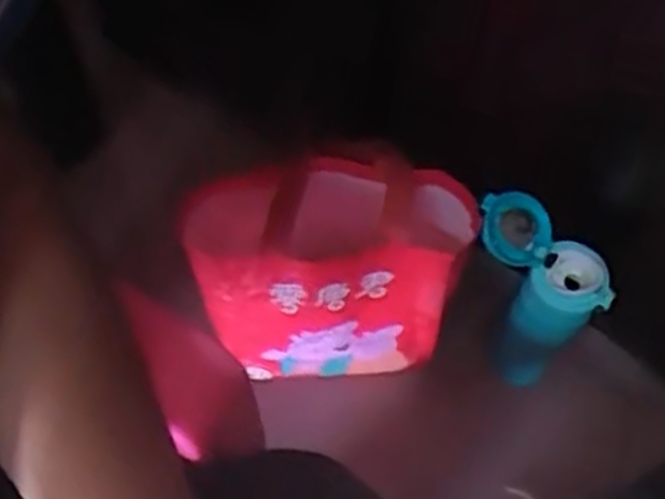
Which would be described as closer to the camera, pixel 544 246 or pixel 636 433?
pixel 544 246

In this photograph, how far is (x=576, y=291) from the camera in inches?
30.00

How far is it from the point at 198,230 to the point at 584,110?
336 mm

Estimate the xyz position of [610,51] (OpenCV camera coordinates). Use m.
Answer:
(0.207, -0.148, 0.706)

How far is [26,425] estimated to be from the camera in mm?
354

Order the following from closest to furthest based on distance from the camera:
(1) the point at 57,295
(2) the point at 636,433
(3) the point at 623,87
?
(1) the point at 57,295 < (3) the point at 623,87 < (2) the point at 636,433

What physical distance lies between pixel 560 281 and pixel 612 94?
0.156m

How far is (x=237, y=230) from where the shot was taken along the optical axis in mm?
756

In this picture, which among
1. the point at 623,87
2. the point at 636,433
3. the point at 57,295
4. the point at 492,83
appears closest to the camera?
the point at 57,295

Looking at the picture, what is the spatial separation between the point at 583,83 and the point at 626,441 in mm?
366

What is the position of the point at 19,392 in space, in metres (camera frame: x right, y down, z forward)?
(-0.123, 0.057, 0.358)

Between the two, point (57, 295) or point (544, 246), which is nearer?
point (57, 295)

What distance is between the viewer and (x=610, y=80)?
2.417 ft

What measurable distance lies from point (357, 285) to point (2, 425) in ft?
1.435

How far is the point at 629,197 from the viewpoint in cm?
83.3

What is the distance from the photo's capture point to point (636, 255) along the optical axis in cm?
87.3

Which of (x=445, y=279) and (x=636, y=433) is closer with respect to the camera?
(x=445, y=279)

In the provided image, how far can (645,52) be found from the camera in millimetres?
686

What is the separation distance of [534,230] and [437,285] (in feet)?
0.305

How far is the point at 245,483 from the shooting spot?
1.474 ft

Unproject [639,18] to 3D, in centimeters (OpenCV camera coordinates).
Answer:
(21.2, -16.0, 65.5)

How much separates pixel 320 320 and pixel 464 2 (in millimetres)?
293

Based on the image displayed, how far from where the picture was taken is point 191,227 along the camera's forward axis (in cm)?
75.6
